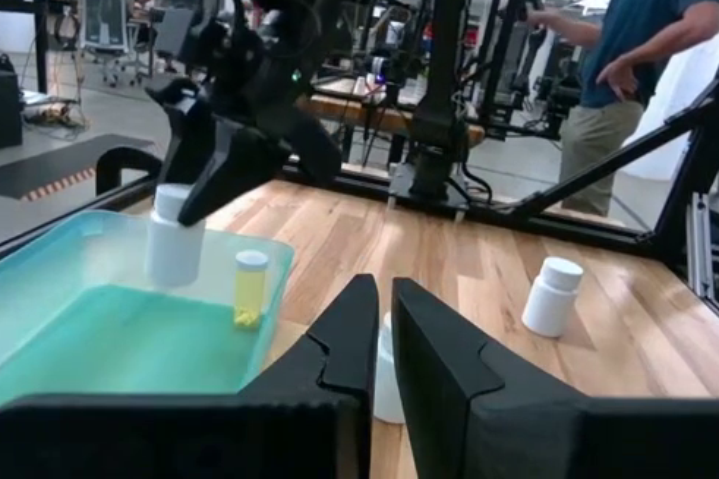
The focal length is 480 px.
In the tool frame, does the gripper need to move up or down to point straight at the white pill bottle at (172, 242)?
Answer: Down
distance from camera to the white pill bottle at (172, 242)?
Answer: 13.9 in
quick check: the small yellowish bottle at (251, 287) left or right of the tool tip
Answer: Left
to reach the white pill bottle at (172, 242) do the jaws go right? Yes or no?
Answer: No
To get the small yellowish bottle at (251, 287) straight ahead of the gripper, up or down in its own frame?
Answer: Down
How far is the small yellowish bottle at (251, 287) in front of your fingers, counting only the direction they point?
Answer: 9.7 in
